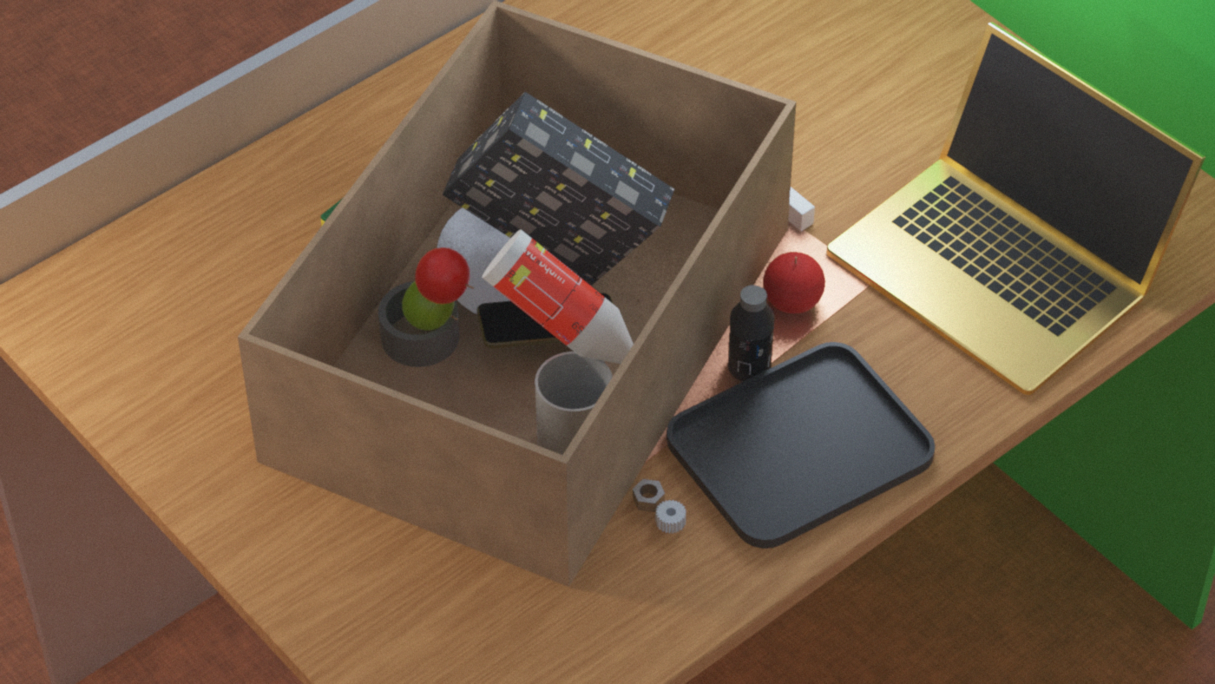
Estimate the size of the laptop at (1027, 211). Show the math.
Actual span: about 34.6 cm
Edges: (940, 335), (1109, 96)
Span in pixels = sqrt((1109 - 940)^2 + (335 - 96)^2) = 293 px
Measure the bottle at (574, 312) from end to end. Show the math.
Actual span: about 18.5 cm
Edges: (499, 251), (626, 354)
Span in pixels = sqrt((626 - 499)^2 + (354 - 251)^2) = 164 px
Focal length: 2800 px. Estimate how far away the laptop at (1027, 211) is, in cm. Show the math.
Depth = focal length * actual span / span in pixels = 2800 * 34.6 / 293 = 330.6 cm
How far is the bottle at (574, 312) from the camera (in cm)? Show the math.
Depth = focal length * actual span / span in pixels = 2800 * 18.5 / 164 = 315.9 cm
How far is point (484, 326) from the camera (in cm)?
326.5
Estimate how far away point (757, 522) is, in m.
3.145
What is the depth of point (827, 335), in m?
3.331
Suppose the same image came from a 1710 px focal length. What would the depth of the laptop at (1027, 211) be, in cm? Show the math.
Depth = focal length * actual span / span in pixels = 1710 * 34.6 / 293 = 201.9 cm
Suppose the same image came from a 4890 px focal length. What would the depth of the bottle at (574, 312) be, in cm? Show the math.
Depth = focal length * actual span / span in pixels = 4890 * 18.5 / 164 = 551.6 cm
